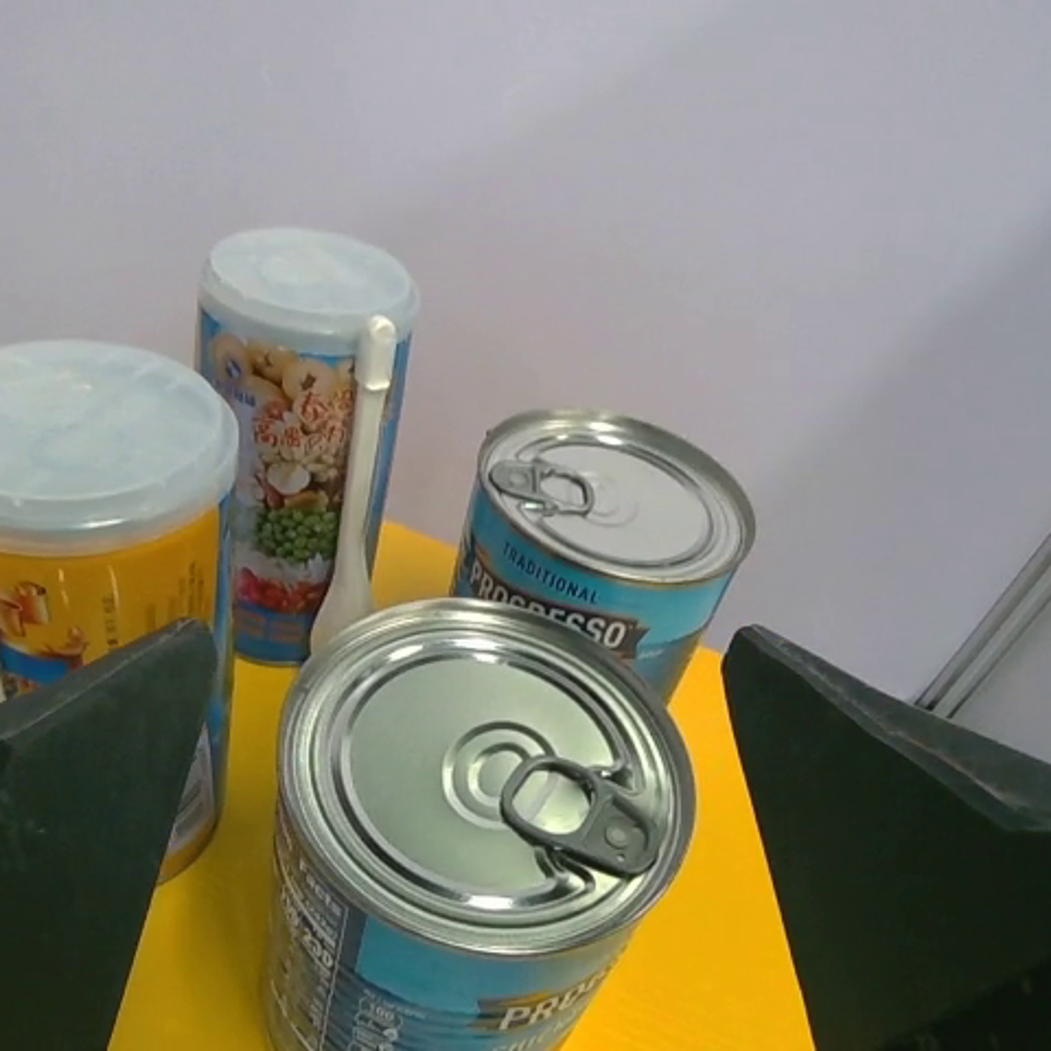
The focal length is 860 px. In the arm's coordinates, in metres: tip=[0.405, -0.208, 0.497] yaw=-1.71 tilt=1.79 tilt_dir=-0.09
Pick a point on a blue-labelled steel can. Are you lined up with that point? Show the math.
Blue-labelled steel can: at (487, 809)
Where the gripper would land if lowered straight down: (422, 759)
Gap right in the picture ≈ 0.013 m
Gap up in the picture ≈ -0.008 m
Picture right, in the arm's axes = (cos(yaw), sin(yaw)) = (cos(-1.71), sin(-1.71)) = (-0.139, -0.990)
Picture up, in the arm's axes = (-sin(yaw), cos(yaw)) = (0.990, -0.139)
Move = gap right × picture right + gap up × picture up = 0.013 × (-0.139, -0.990) + (-0.008) × (0.990, -0.139) = (-0.010, -0.012) m
New position = tip + move = (0.405, -0.208) + (-0.010, -0.012) = (0.395, -0.220) m
Length of the move = √((-0.010)² + (-0.012)²) = 0.016 m
Lined up (within 0.02 m)? 0.016 < 0.02, so yes
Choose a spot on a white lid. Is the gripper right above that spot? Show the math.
White lid: at (64, 439)
Where the gripper would land if lowered straight down: (422, 759)
Gap right in the picture ≈ -0.081 m
Gap up in the picture ≈ 0.040 m
Picture right, in the arm's axes = (cos(yaw), sin(yaw)) = (cos(-1.71), sin(-1.71)) = (-0.139, -0.990)
Picture up, in the arm's axes = (-sin(yaw), cos(yaw)) = (0.990, -0.139)
Move = gap right × picture right + gap up × picture up = -0.081 × (-0.139, -0.990) + 0.040 × (0.990, -0.139) = (0.051, 0.075) m
New position = tip + move = (0.405, -0.208) + (0.051, 0.075) = (0.456, -0.133) m
Length of the move = √(0.051² + 0.075²) = 0.091 m
Lined up (within 0.02 m)? 0.091 ≥ 0.02, so no
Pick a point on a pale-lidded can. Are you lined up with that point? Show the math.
Pale-lidded can: at (287, 296)
Where the gripper would land if lowered straight down: (422, 759)
Gap right in the picture ≈ -0.052 m
Gap up in the picture ≈ 0.125 m
Picture right, in the arm's axes = (cos(yaw), sin(yaw)) = (cos(-1.71), sin(-1.71)) = (-0.139, -0.990)
Picture up, in the arm's axes = (-sin(yaw), cos(yaw)) = (0.990, -0.139)
Move = gap right × picture right + gap up × picture up = -0.052 × (-0.139, -0.990) + 0.125 × (0.990, -0.139) = (0.131, 0.034) m
New position = tip + move = (0.405, -0.208) + (0.131, 0.034) = (0.536, -0.174) m
Length of the move = √(0.131² + 0.034²) = 0.135 m
Lined up (within 0.02 m)? 0.135 ≥ 0.02, so no
